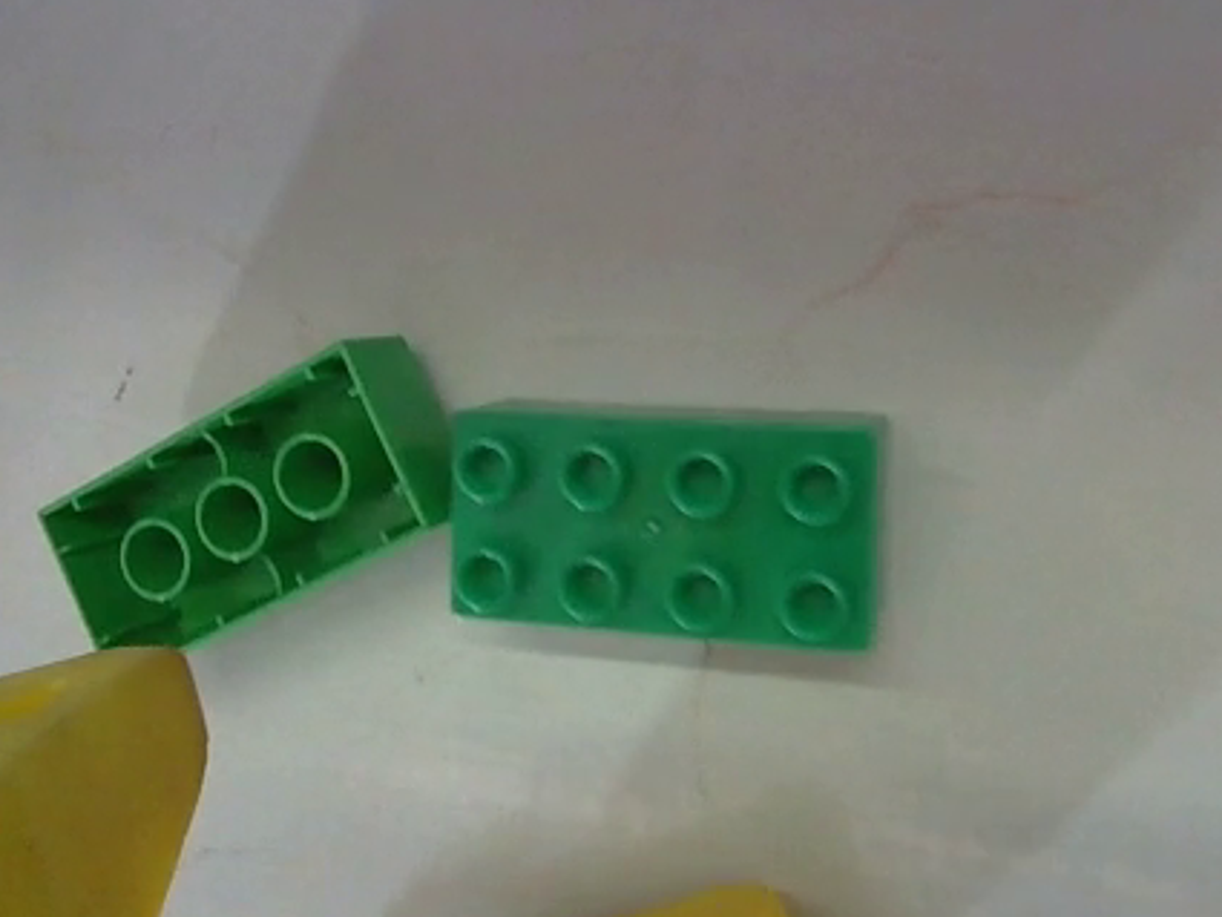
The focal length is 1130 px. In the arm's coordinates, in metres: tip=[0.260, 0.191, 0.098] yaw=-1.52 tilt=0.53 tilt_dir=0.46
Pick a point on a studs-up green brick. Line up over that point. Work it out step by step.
Studs-up green brick: at (665, 524)
Going straight down, the gripper lands at: (828, 557)
Offset right in the image ~ -0.024 m
Offset up in the image ~ 0.003 m
Image right, in the arm's axes = (cos(yaw), sin(yaw)) = (cos(-1.52), sin(-1.52)) = (0.051, -0.999)
Image up, in the arm's axes = (-sin(yaw), cos(yaw)) = (0.999, 0.051)
Move = offset right * image right + offset up * image up = -0.024 * (0.051, -0.999) + 0.003 * (0.999, 0.051) = (0.002, 0.024) m
Goal = tip + move = (0.260, 0.191) + (0.002, 0.024) = (0.262, 0.215) m
Length of the move = sqrt(0.002**2 + 0.024**2) = 0.024 m
Lined up before moving (within 0.02 m)? 0.024 >= 0.02, so no
